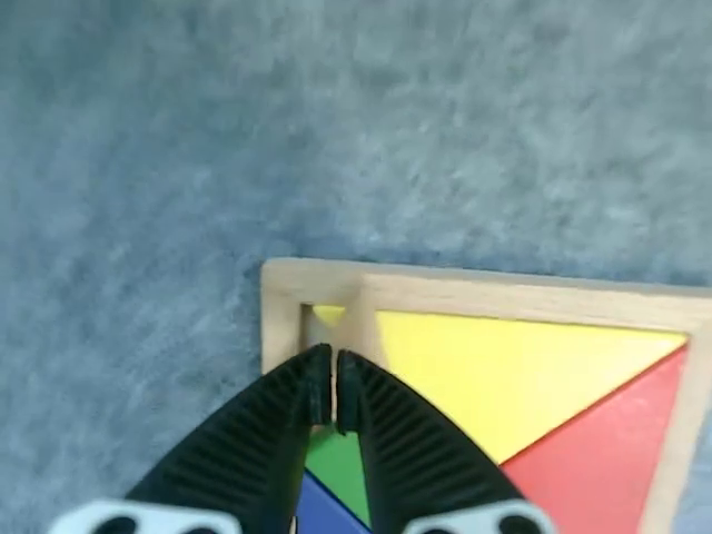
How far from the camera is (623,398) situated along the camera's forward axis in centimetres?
13.2

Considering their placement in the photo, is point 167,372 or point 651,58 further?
point 167,372

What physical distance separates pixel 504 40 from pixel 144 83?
90 mm

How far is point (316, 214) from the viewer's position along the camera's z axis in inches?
5.25

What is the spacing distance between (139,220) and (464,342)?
0.306 ft

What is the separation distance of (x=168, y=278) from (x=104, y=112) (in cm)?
4.6

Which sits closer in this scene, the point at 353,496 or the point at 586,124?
the point at 586,124

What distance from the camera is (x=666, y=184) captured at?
0.412 feet

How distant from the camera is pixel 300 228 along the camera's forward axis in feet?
0.44

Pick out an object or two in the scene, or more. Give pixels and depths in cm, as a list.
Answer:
- yellow triangle (500, 377): 13.3 cm
- red triangle (606, 456): 13.8 cm

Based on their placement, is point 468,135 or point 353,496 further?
point 353,496

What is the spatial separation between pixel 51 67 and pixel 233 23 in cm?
4.9

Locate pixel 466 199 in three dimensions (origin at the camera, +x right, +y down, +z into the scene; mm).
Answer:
(25, -18, 130)

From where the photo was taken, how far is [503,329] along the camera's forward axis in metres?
0.13

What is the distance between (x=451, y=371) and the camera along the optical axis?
133mm

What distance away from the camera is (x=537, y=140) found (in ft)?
0.41

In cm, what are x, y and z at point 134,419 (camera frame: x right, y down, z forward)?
(-7.2, 4.7, 15.5)

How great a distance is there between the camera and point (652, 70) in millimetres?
119
